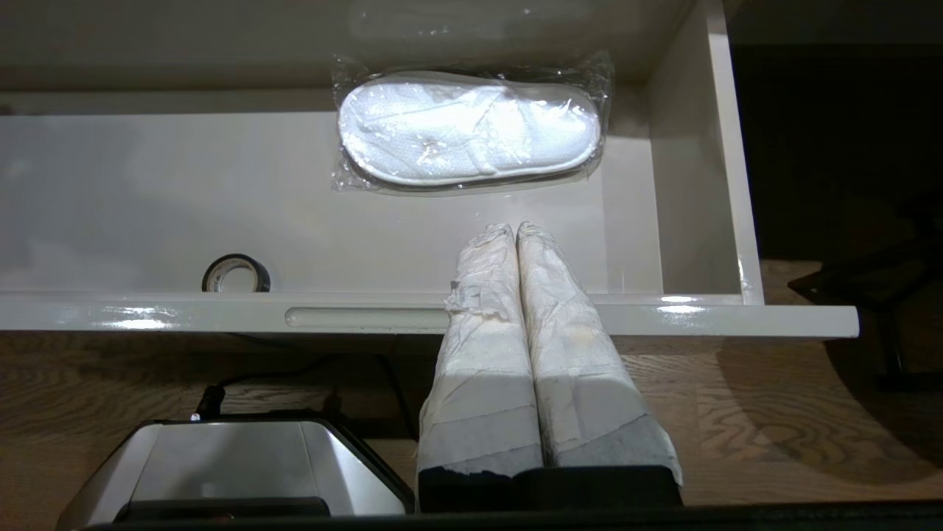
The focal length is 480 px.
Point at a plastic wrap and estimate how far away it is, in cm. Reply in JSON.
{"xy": [453, 127], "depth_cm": 49.8}
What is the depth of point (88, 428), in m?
0.86
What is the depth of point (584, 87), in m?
0.49
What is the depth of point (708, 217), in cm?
40.0
